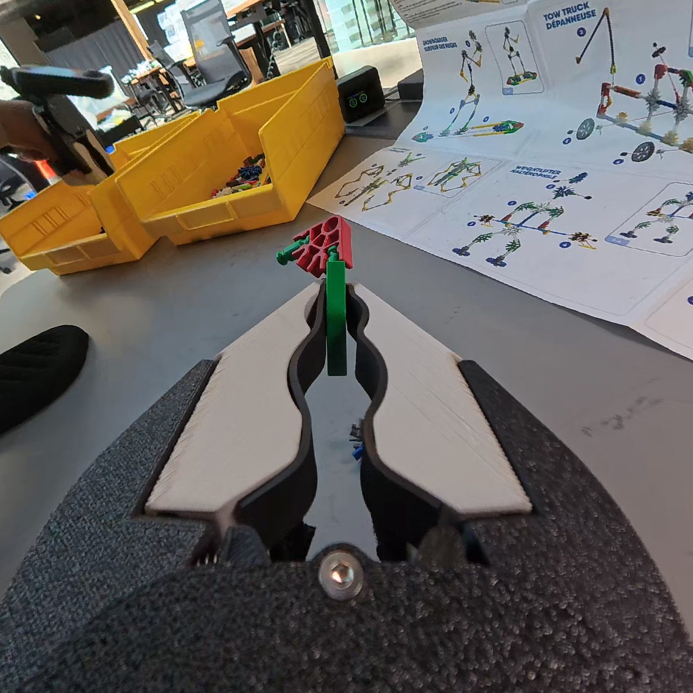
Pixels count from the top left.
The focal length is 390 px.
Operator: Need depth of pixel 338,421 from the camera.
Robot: 9.1 inches
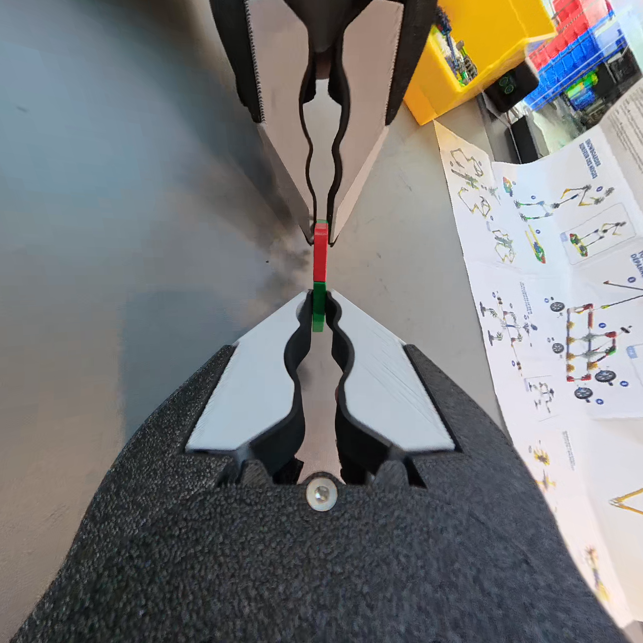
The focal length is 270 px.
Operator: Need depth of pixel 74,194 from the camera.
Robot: 4.7 inches
